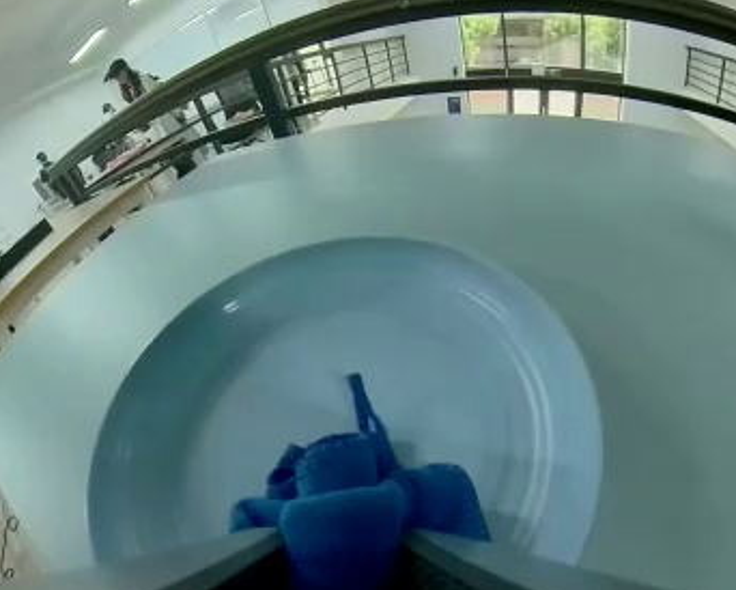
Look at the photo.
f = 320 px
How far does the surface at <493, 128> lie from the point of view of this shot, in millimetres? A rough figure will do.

516 millimeters

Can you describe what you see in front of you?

My gripper is at a crumpled blue cloth on a round, pale plate on a light tabletop, with dark railings, people and a bright glass doorway in the background.

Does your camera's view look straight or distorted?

Distorted, with a curved wide-angle look

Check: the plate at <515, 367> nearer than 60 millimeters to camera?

no

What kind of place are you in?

A bright indoor room with railings

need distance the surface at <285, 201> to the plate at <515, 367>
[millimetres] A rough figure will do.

363 millimeters

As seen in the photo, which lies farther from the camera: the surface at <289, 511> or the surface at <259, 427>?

the surface at <259, 427>

